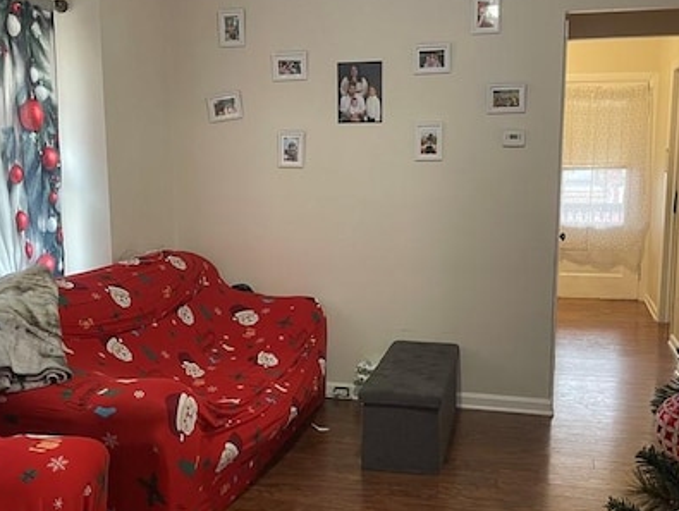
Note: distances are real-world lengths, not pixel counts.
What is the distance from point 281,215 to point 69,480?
99.4 inches

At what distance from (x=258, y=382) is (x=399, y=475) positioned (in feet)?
2.41

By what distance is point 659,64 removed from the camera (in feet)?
22.9

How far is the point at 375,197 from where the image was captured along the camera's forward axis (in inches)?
164

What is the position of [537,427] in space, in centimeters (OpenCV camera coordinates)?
(101, 88, 389)

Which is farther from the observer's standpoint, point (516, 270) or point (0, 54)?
point (516, 270)

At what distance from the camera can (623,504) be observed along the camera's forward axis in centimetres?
153

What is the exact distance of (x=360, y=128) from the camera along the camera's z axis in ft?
13.6

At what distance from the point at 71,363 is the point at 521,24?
269 centimetres

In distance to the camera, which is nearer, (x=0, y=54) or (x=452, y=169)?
(x=0, y=54)

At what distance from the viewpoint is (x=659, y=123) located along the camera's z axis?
6.88 m

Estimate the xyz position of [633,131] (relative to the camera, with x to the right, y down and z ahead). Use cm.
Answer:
(275, -116, 718)

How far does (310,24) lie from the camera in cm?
413

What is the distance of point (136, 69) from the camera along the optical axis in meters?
4.01

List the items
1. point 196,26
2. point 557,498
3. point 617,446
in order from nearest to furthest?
point 557,498, point 617,446, point 196,26

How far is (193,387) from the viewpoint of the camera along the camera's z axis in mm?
3182

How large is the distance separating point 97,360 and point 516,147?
2.32 m

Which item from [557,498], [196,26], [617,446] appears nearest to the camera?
[557,498]

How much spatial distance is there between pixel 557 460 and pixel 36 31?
3.08 m

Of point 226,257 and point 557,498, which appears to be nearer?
point 557,498

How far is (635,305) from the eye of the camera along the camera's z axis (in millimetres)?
7130

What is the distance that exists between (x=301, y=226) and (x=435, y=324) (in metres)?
0.93

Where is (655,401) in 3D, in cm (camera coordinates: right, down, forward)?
(67, 31, 160)
